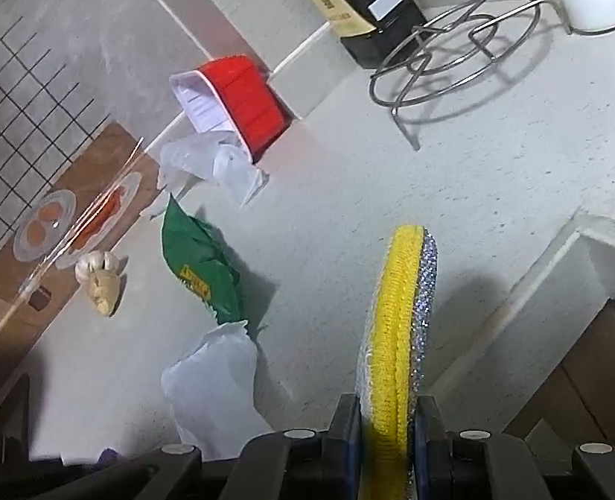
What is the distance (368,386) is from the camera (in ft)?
0.403

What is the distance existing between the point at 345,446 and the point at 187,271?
1.057ft

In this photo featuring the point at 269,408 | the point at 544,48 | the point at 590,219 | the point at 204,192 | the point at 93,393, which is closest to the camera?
the point at 590,219

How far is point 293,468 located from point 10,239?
0.704 metres

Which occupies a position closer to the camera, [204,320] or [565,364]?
[565,364]

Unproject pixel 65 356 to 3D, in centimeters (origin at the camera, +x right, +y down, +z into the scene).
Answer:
(-28.0, 11.7, 58.8)

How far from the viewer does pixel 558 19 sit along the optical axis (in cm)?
37.9

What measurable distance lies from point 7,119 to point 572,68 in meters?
0.640

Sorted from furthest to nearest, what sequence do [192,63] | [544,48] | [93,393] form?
[192,63], [93,393], [544,48]

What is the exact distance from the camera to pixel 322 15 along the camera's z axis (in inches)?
21.83

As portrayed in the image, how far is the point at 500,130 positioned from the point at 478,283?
0.408ft

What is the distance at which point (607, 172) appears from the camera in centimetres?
24.8

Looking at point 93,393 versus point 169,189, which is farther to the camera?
point 169,189

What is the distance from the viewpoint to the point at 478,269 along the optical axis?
0.266m

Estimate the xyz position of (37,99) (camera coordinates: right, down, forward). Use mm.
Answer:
(-351, -193, 637)

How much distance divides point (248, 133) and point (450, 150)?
25.0 cm

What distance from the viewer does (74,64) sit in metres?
0.643

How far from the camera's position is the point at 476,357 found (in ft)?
0.743

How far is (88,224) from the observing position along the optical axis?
70.0cm

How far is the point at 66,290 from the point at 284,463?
702 mm

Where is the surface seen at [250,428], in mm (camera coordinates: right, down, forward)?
(-33, 97, 293)

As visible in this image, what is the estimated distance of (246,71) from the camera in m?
0.533

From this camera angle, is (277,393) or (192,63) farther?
(192,63)
